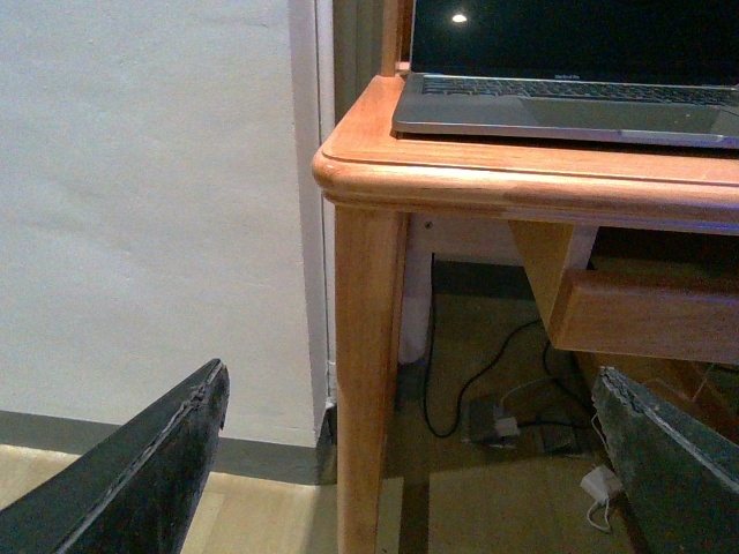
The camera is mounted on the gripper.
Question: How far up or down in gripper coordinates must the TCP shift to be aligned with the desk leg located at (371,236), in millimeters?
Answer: Move the gripper 48 millimeters down.

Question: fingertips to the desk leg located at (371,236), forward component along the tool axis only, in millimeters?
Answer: Something like 184 millimeters.

